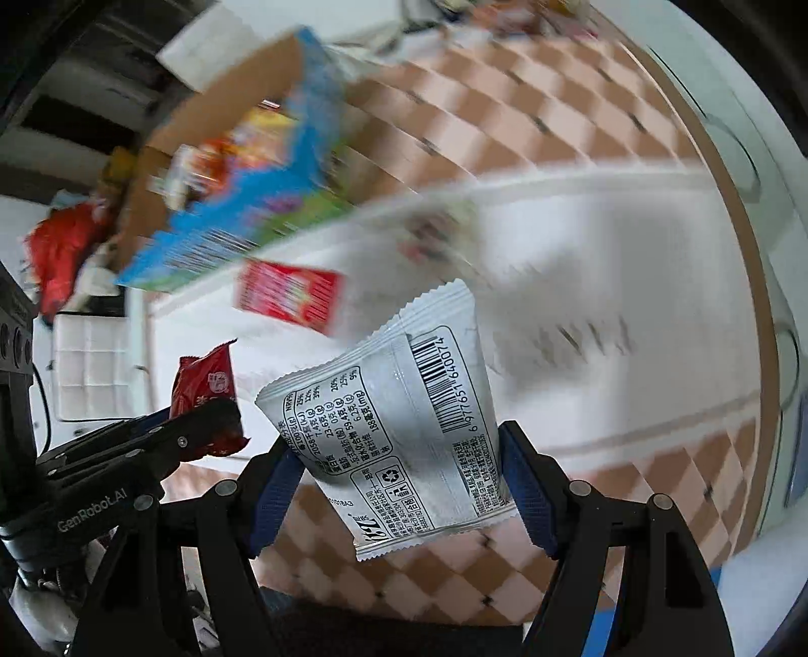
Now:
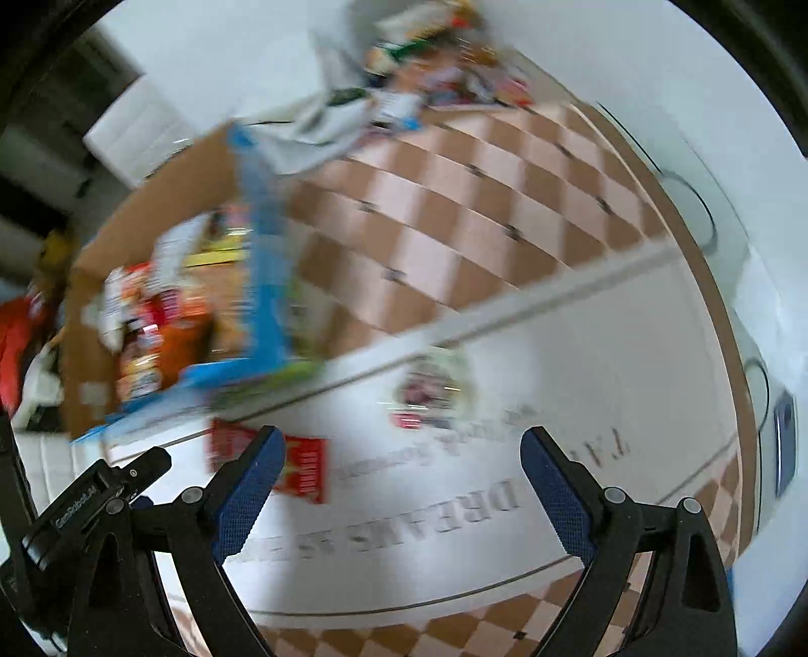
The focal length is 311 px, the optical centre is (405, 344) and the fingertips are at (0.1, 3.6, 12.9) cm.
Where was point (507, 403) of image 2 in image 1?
[512, 260]
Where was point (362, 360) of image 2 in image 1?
[386, 205]
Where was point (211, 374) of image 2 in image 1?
[251, 186]
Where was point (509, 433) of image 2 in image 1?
[510, 288]
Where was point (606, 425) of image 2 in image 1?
[613, 312]
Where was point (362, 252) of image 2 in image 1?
[404, 129]
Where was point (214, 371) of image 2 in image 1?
[253, 183]
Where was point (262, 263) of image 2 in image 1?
[312, 112]
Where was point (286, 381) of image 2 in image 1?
[317, 216]
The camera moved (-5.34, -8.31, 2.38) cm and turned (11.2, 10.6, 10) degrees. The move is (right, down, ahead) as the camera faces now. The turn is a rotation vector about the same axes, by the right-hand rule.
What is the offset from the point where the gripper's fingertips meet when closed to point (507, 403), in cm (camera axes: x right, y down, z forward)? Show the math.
In image 1: (512, 260)
Lens distortion: too large to triangulate
Estimated depth ~ 25.6 cm
Right of the camera ~ 8.9 cm
Down from the camera ~ 5.1 cm
Offset = (right, down, depth) - fingertips = (8.9, 5.1, 25.6) - (0.1, 3.6, 12.9) = (8.8, 1.5, 12.7) cm
Between the fingers? no
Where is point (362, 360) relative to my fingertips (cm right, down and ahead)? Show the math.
In image 1: (386, 205)
Lens distortion: too large to triangulate
Estimated depth ~ 28.2 cm
Right of the camera = (x - centre x) * depth / focal length = (362 - 405) * 28.2 / 311 = -3.9 cm
Down from the camera = (y - centre y) * depth / focal length = (360 - 344) * 28.2 / 311 = 1.5 cm
Offset = (right, down, depth) - fingertips = (-3.9, 1.5, 28.2) - (0.1, 3.6, 12.9) = (-4.0, -2.1, 15.3) cm
Between the fingers? no
